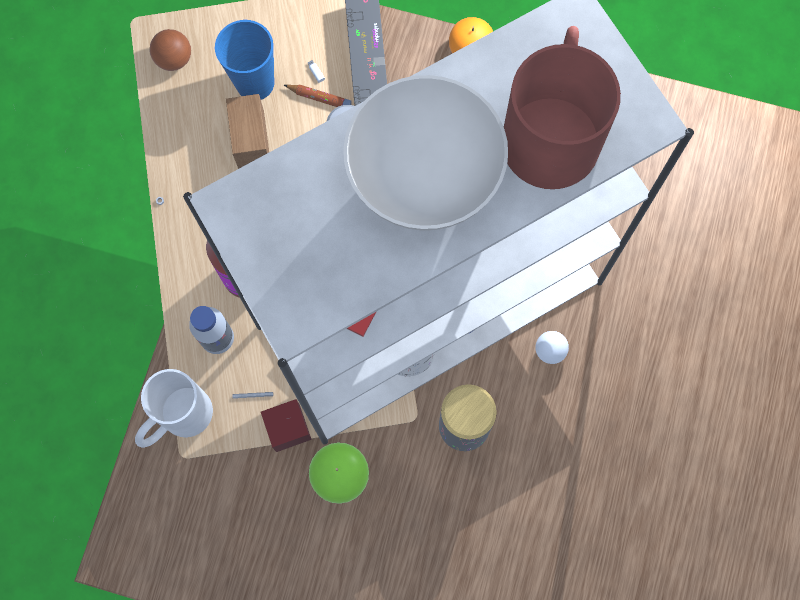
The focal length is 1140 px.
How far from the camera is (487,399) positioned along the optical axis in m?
1.36

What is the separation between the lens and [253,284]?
0.99 metres

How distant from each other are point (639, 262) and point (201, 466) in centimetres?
63.8

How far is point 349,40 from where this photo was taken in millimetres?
1565

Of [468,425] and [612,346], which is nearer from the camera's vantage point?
[468,425]

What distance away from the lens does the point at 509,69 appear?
1.04 meters

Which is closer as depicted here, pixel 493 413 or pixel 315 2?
pixel 493 413

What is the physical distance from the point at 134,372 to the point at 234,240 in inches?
52.25

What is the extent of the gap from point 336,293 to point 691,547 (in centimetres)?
68.7

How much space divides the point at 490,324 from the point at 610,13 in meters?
1.20

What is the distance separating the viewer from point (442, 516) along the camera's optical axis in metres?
1.44

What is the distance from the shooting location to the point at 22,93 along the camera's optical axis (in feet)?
7.93

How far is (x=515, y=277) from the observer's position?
1340mm

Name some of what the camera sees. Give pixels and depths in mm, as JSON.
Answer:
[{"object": "bowl", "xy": [425, 152], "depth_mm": 1021}, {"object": "cup", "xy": [247, 54], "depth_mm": 1568}]

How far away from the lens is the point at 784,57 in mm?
2423

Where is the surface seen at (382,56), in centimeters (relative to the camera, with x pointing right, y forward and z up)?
(-2.4, 155.8, 33.4)

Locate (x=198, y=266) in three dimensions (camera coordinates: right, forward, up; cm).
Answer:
(-27.1, 152.8, 4.5)
